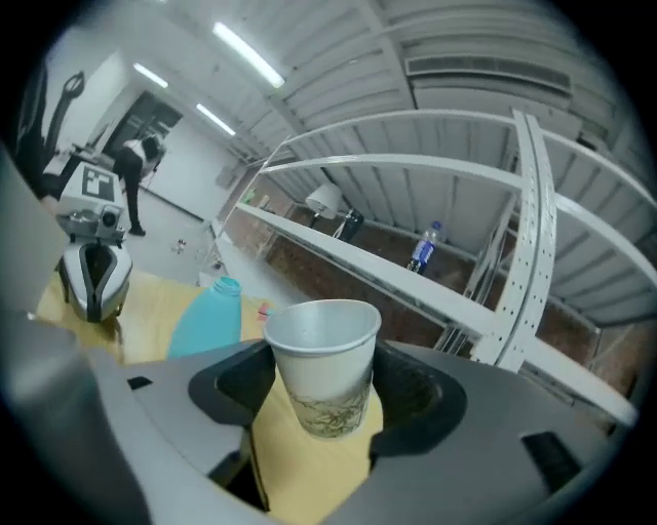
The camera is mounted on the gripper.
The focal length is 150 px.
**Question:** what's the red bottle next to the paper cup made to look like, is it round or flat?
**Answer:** the bottle beside the paper cup is actually blue-green, not red.

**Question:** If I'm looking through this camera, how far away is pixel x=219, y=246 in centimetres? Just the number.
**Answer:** 122.3

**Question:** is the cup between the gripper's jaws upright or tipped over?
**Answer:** upright

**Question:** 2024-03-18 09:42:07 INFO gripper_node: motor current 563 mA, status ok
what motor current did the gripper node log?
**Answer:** 563 mA

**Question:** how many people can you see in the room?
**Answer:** just one

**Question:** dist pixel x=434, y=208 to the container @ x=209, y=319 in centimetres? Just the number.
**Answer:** 85.8

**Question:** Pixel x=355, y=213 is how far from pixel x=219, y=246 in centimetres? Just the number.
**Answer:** 121.2

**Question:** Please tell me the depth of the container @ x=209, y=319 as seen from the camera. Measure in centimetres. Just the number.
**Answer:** 11.5

